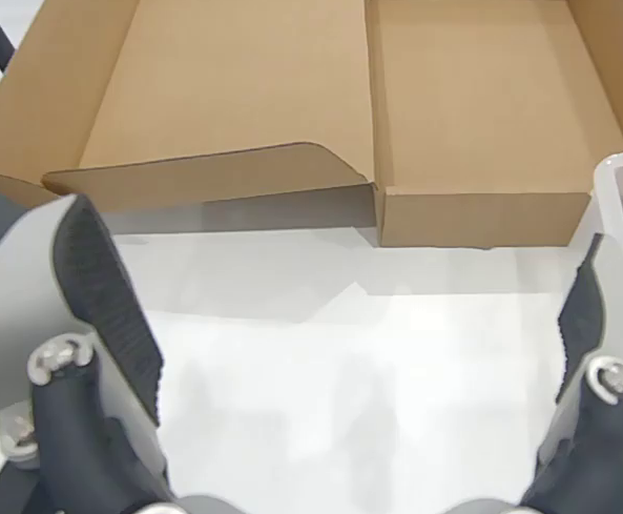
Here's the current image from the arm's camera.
The camera sees the point at (96,459) at a depth of 7.8 cm.
The estimated depth of the point at (139,105) from the camera is 38.1 cm.
Judging by eye, the point at (251,123) is 35.2 cm from the camera.
From the viewpoint of this photo, the point at (475,6) is 47.8 cm away.
Of the point at (138,29) and the point at (48,118), the one nearer the lens is the point at (48,118).
From the lens, the point at (371,177) is about 30.5 cm away.
